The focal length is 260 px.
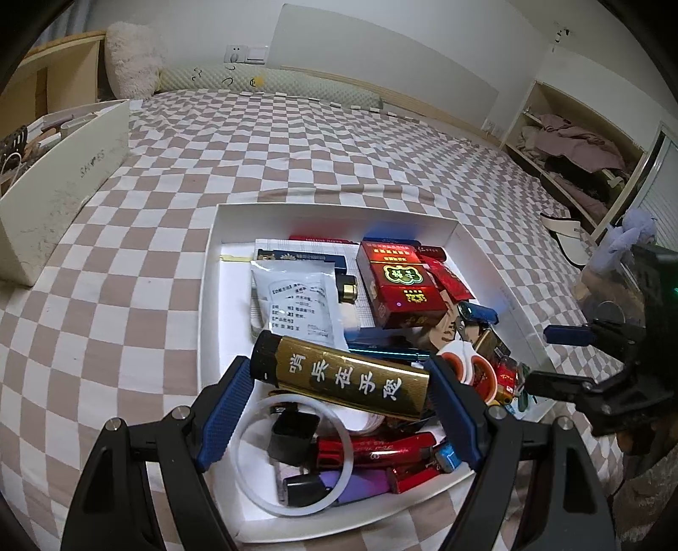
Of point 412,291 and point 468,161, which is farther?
point 468,161

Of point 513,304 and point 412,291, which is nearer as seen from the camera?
point 412,291

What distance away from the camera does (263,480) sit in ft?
0.44

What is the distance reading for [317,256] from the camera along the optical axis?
23.4 centimetres

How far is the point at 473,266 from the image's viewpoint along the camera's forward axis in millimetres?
313

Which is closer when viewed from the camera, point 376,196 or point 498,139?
point 376,196

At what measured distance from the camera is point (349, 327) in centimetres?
20.3

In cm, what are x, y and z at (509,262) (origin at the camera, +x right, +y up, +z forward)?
(31.9, 5.3, 40.3)

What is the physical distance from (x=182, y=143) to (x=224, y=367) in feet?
1.41

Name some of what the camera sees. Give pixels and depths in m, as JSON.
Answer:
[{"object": "gold lighter", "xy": [345, 377], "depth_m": 0.098}]

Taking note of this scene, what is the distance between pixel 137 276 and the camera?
0.20 m

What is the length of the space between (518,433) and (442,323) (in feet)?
0.57

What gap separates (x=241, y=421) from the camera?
6.07 inches

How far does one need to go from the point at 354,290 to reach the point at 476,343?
130mm

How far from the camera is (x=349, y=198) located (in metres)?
0.37

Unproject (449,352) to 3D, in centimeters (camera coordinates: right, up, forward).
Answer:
(9.2, -5.0, 19.4)

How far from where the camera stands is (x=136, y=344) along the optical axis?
160 mm

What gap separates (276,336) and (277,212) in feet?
0.58
